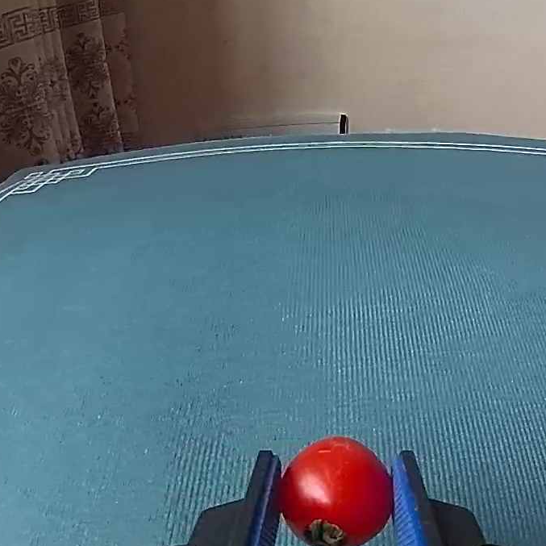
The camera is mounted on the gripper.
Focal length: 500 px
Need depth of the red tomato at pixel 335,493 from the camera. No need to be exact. 11 centimetres
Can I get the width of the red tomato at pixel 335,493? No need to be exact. 3 centimetres
